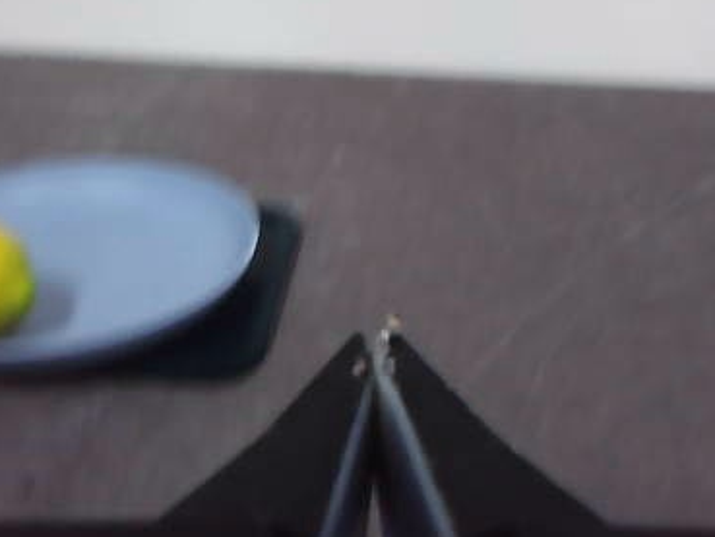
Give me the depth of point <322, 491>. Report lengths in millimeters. approximately 87 millimeters
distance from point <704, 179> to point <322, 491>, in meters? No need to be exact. approximately 0.58 meters
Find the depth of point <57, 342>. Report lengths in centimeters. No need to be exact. approximately 42 centimeters
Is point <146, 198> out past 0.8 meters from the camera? no
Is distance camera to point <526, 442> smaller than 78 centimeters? yes
